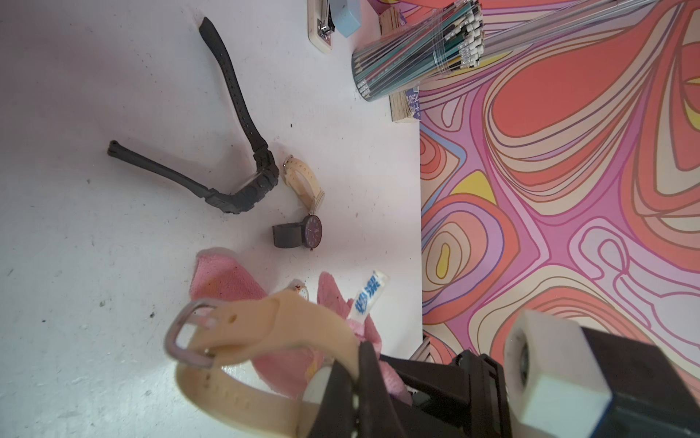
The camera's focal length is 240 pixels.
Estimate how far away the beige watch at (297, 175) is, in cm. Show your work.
Physical size ~ 6.5 cm
Edge pixels: (285, 160), (320, 204)
Size in pixels = sqrt((320 - 285)**2 + (204 - 160)**2) = 56 px
Depth = focal length * physical size / size in pixels = 240 * 6.5 / 56 = 27.9 cm
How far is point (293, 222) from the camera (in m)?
0.30
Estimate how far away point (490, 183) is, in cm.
62.9
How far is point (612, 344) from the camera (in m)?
0.09
